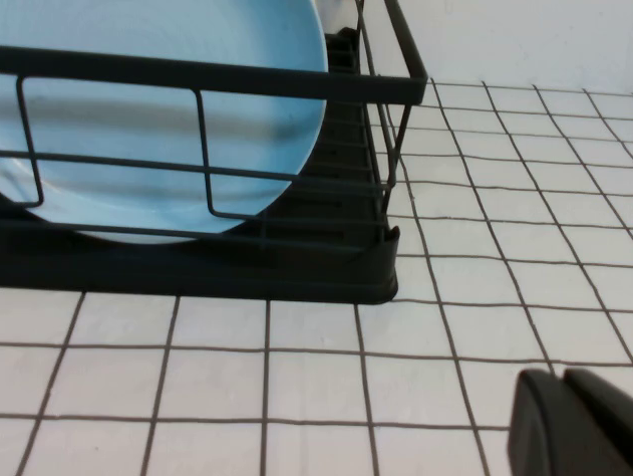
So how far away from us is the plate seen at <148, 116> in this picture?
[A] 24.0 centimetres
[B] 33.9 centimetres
[B]
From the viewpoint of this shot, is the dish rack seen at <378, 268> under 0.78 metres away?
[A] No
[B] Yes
[B]
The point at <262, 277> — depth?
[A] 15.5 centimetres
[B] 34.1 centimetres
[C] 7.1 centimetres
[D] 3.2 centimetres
[B]
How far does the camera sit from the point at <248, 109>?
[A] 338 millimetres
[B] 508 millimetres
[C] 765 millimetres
[A]
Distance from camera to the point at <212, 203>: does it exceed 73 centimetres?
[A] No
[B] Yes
[A]
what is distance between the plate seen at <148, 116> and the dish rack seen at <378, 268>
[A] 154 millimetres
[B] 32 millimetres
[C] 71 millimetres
[A]
